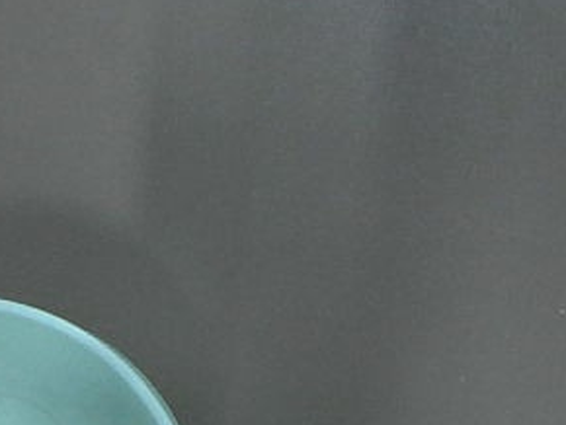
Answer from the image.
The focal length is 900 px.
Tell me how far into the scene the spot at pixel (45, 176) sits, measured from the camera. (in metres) Somewhere near 0.311 metres.
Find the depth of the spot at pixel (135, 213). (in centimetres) Looks like 30.7 centimetres.
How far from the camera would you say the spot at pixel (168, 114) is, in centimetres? Maybe 30.8 centimetres.
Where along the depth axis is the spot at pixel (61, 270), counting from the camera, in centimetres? Close to 30.9 centimetres.
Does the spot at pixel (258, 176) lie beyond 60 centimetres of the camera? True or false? False.
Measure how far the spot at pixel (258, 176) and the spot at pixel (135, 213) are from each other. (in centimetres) About 4.3 centimetres, straight-line.
